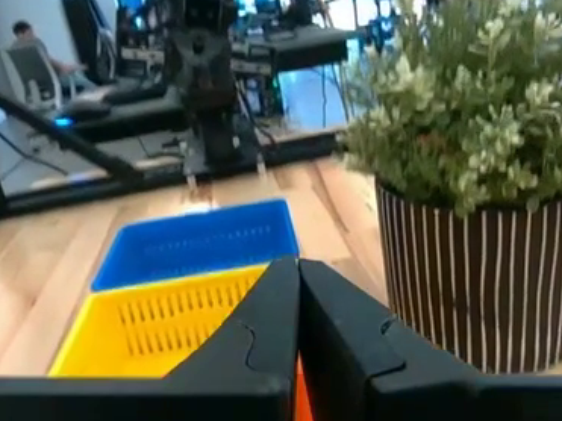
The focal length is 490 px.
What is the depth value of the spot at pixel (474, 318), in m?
About 0.307 meters.
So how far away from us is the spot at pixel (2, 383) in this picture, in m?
About 0.035 meters.
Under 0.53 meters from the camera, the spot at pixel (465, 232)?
Yes.
